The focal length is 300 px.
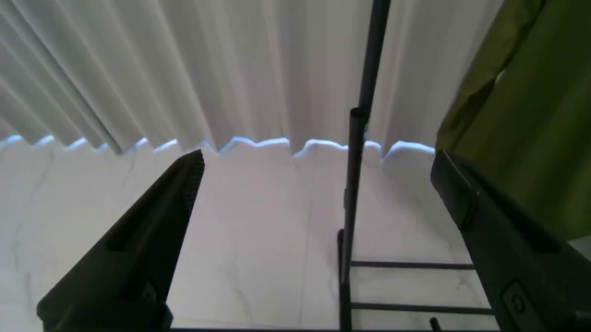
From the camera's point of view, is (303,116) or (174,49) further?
(303,116)

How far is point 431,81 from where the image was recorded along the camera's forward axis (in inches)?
44.18

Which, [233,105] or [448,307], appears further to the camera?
[233,105]

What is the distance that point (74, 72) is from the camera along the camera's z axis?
1194 mm

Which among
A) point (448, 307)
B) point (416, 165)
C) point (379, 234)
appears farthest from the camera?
point (416, 165)

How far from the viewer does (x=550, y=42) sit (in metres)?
0.448

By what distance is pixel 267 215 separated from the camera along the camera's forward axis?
4.006ft

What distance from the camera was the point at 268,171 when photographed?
1377 mm

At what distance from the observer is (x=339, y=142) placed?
1436 millimetres

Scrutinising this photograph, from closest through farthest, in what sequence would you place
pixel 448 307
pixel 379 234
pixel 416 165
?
pixel 448 307
pixel 379 234
pixel 416 165

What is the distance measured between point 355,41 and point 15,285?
4.992 feet

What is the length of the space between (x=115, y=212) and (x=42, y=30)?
0.732 meters

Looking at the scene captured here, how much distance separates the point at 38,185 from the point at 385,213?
1605 millimetres

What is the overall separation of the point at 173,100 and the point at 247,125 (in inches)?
13.64

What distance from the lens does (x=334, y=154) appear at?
4.671ft

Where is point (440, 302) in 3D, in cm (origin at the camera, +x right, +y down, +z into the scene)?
(47.2, 43.9, 95.9)

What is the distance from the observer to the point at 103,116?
137.6cm

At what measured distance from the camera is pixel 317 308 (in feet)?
3.195

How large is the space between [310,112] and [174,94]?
592 millimetres

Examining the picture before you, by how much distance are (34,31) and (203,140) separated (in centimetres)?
73.6

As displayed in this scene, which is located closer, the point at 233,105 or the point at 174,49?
the point at 174,49

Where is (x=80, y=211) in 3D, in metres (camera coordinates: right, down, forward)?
(-0.930, 0.195, 1.296)

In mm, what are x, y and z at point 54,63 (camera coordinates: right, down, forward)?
(-946, -413, 1172)
